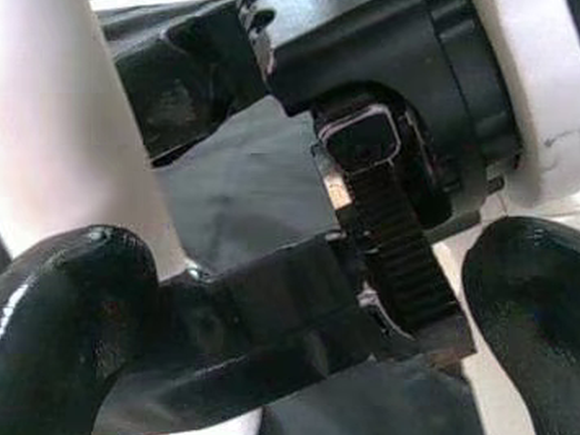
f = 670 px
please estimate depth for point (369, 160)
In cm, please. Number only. 10.2
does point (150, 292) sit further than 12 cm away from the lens No
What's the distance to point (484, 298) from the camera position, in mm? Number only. 92
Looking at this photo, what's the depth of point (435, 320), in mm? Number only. 101
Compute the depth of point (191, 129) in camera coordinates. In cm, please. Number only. 15.6
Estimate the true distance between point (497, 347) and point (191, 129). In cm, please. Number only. 9.1
